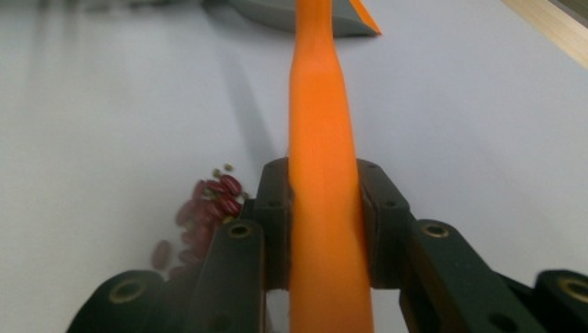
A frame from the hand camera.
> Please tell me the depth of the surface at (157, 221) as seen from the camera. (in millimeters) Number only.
169
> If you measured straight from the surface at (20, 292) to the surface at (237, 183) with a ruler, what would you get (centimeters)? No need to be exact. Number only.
12
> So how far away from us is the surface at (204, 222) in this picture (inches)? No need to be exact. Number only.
7
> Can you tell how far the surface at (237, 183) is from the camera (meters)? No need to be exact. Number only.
0.18
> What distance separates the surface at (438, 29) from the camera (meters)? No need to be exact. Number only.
0.29
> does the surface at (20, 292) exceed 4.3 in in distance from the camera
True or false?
True
